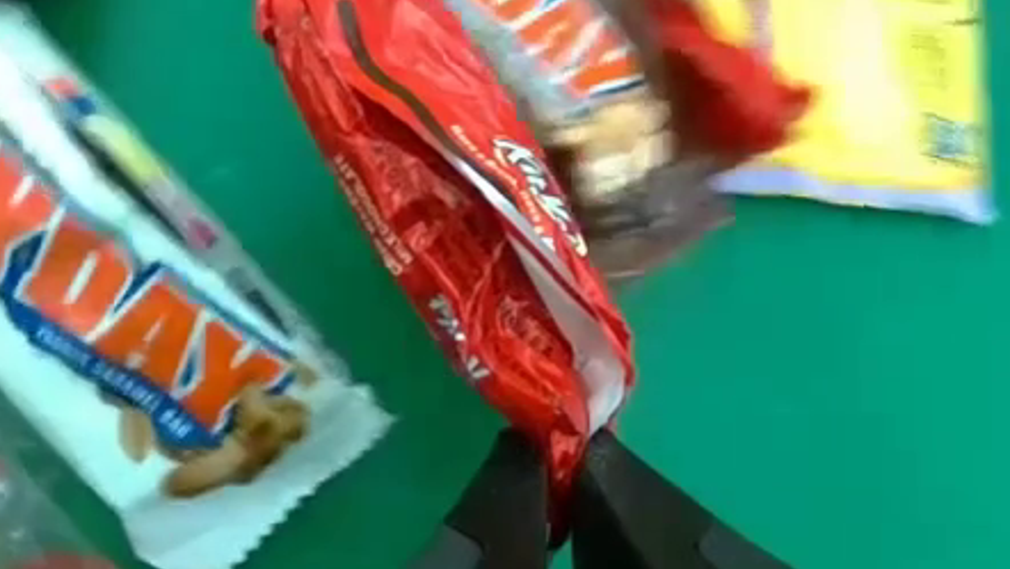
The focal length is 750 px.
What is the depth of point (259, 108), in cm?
13.1
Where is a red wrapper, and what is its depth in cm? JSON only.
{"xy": [430, 151], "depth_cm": 9.3}
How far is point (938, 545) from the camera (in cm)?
14.8
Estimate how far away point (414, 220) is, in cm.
9.4
